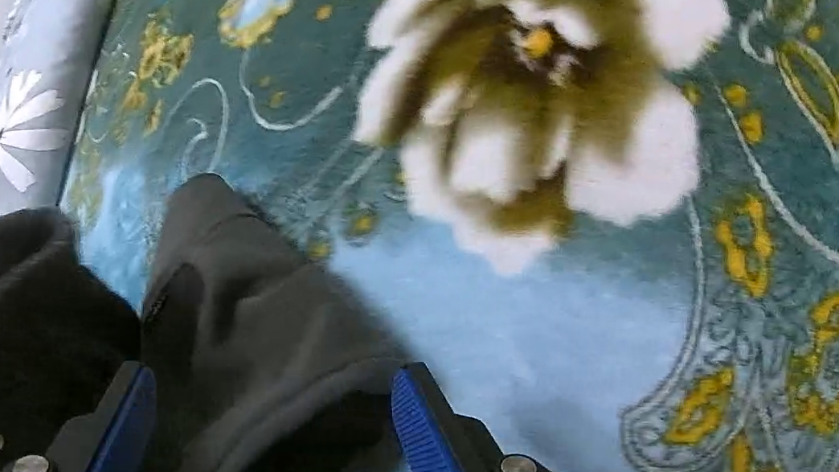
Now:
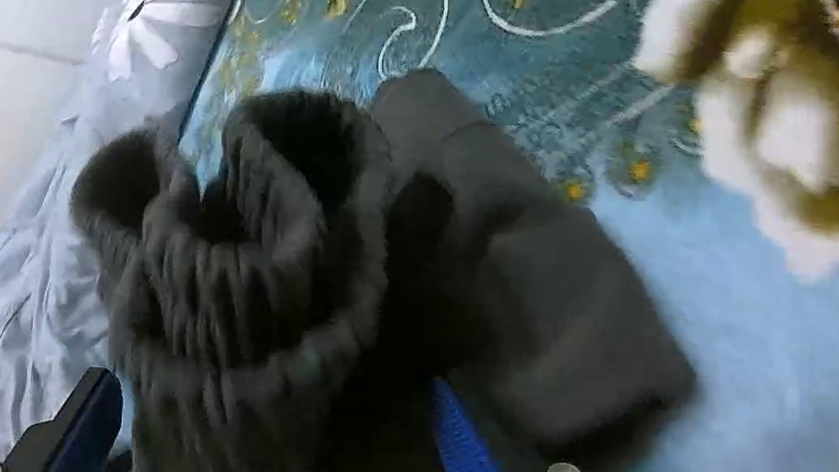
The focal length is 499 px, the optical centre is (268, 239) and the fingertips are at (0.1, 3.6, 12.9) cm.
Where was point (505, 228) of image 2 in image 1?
[247, 294]
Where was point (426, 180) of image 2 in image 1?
[189, 268]
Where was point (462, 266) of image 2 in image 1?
[225, 327]
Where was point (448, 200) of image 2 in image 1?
[201, 281]
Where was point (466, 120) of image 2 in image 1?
[228, 213]
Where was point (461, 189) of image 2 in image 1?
[208, 270]
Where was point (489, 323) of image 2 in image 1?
[247, 367]
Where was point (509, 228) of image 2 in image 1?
[250, 293]
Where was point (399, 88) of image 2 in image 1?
[182, 194]
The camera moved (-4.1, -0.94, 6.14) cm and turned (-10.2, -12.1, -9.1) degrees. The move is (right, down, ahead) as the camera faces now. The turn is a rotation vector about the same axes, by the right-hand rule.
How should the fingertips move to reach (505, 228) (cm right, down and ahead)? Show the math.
In image 1: (247, 294)
Lens distortion: too large to triangulate
Depth by eye ≈ 14.7 cm
Right of the camera ≈ 7.6 cm
Down from the camera ≈ -0.3 cm
From the fingertips = (right, down, depth) - fingertips = (7.6, -0.3, 14.7) - (0.1, 3.6, 12.9) = (7.5, -3.9, 1.8) cm
Between the fingers? no
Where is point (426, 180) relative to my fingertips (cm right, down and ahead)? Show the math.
In image 1: (189, 268)
Lens distortion: small
Corrected for the turn = (189, 268) rotated by (10.2, 12.1, 9.1) degrees = (298, 175)
Parallax in x = 298 - 426 = -128 px
Pixels from centre = 298 - 268 = 30 px
Depth = (focal length * move right - pixels from centre * move ahead) / parallax = (499 * (-4.1) - 30 * 6.14) / (-128) = (-2045.9 - 184.2) / (-128) = -2230.1 / (-128) = 17.4 cm
Right of the camera ≈ 5.7 cm
Down from the camera ≈ -2.1 cm
From the fingertips = (right, down, depth) - fingertips = (5.7, -2.1, 17.4) - (0.1, 3.6, 12.9) = (5.6, -5.7, 4.5) cm
Between the fingers? no
